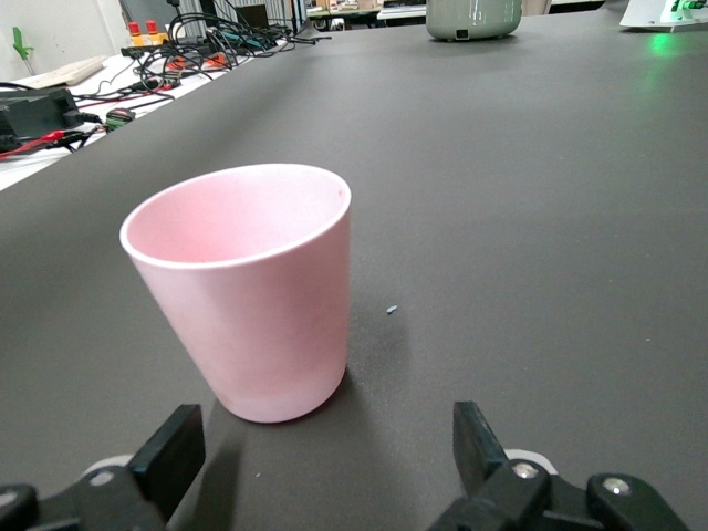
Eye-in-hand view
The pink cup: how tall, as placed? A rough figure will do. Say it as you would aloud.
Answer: eighty millimetres
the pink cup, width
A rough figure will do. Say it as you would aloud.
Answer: sixty-four millimetres
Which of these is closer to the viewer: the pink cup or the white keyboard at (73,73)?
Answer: the pink cup
